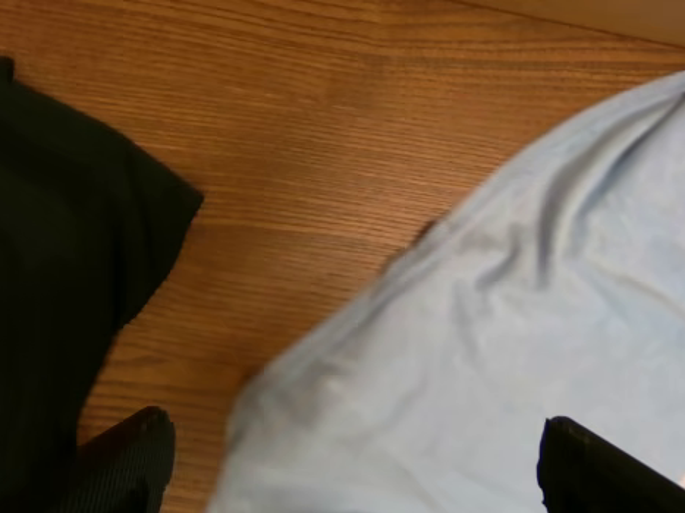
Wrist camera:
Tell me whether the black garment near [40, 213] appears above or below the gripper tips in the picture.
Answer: above
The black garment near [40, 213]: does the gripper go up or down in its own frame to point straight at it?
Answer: down
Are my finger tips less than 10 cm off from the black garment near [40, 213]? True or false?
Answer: false
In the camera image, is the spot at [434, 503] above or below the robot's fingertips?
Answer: below
